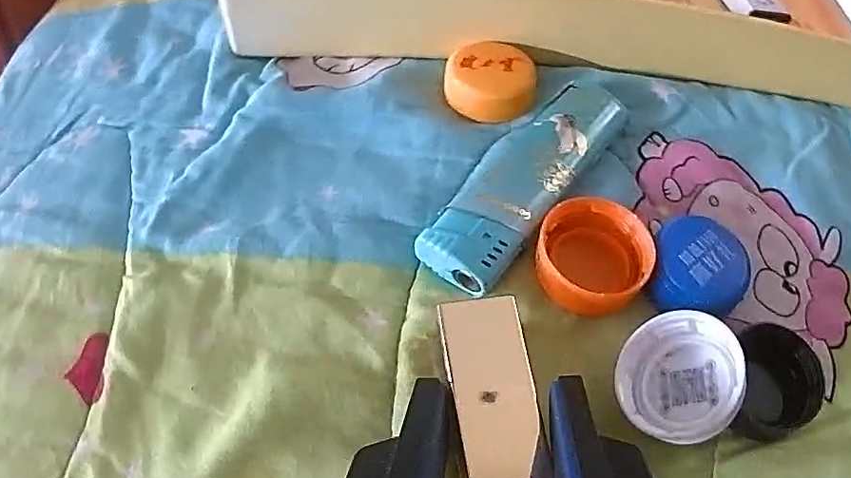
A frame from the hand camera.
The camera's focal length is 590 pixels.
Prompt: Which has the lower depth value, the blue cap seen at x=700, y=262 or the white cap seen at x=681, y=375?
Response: I'd say the white cap.

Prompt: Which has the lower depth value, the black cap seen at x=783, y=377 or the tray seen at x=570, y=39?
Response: I'd say the black cap.

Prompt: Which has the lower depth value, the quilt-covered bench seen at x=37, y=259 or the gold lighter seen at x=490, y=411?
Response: I'd say the gold lighter.

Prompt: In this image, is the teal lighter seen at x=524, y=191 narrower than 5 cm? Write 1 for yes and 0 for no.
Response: 1

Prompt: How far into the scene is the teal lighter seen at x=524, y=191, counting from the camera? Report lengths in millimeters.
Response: It's about 158 mm away.

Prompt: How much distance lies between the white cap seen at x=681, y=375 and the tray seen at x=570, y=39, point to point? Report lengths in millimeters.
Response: Around 122 mm, point to point.

